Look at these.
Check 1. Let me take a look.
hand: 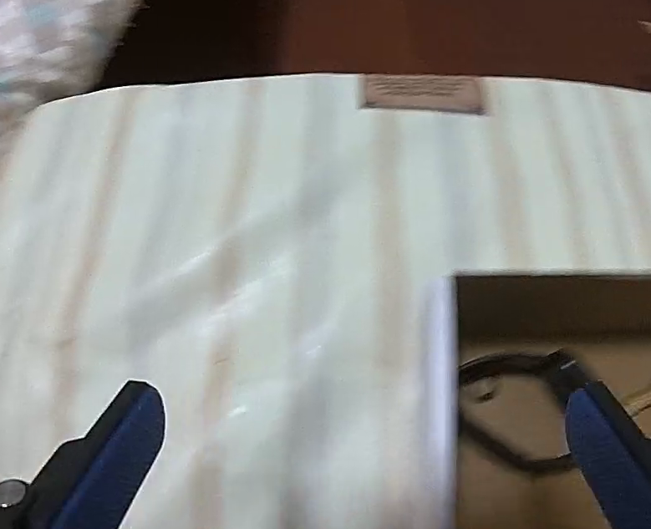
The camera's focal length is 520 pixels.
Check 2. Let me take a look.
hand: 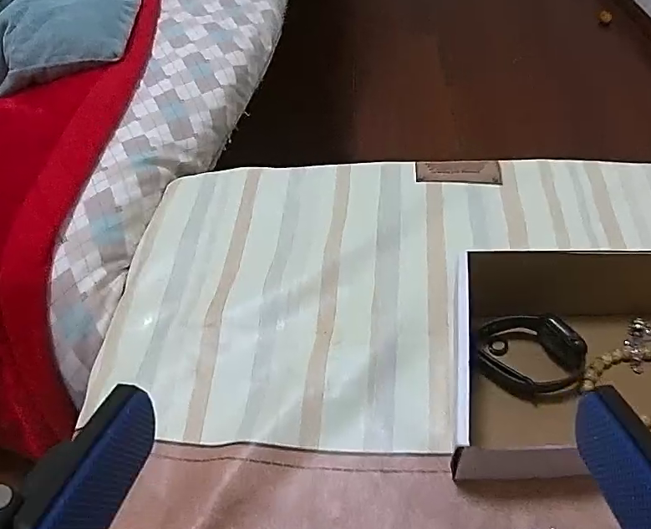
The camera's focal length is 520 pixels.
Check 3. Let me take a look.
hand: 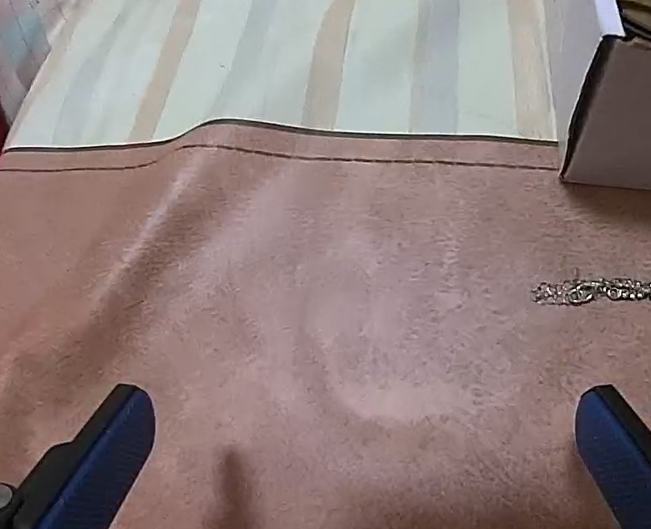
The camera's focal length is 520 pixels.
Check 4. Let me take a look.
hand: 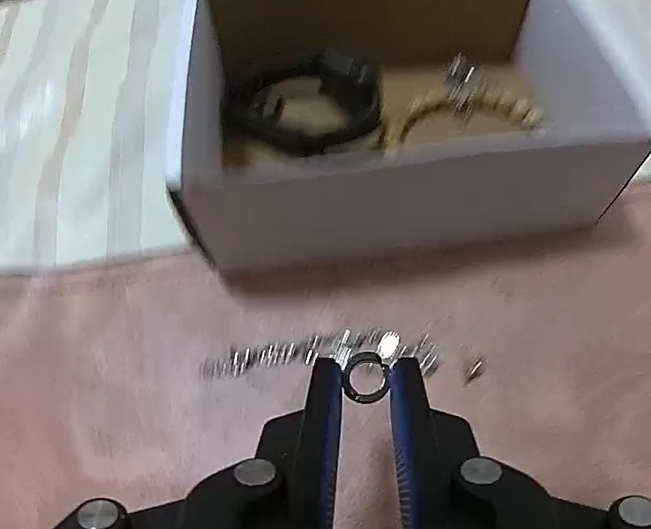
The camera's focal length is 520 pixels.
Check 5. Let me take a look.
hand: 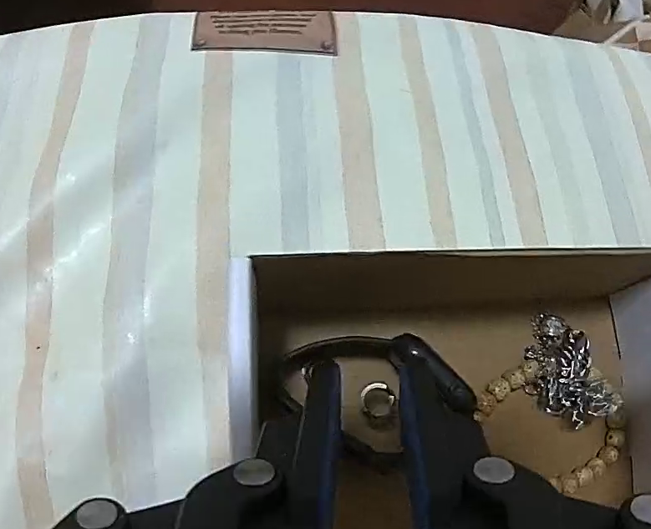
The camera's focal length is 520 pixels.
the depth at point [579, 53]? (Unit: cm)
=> About 26.6 centimetres.
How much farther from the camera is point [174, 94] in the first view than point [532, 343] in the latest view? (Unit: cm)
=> 8.6 centimetres.
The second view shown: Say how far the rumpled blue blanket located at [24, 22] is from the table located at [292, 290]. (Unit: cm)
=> About 55.1 centimetres.
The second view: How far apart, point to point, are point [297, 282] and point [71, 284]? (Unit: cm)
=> About 18.6 centimetres.
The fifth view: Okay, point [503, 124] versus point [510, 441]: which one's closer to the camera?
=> Point [510, 441].
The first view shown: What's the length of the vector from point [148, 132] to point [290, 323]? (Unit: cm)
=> About 14.6 centimetres.
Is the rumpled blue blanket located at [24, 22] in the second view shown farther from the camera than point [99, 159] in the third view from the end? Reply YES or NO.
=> YES.
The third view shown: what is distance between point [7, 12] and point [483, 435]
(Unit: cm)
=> About 33.3 centimetres.
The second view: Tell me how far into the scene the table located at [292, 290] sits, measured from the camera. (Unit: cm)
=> About 37.2 centimetres.
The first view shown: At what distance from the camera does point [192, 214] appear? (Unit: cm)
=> About 25.7 centimetres.
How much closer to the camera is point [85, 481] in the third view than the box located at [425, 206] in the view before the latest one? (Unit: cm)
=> 10.3 centimetres.
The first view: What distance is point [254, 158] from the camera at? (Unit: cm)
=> About 26.9 centimetres.
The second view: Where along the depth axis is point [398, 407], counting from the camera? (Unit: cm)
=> About 30.5 centimetres.
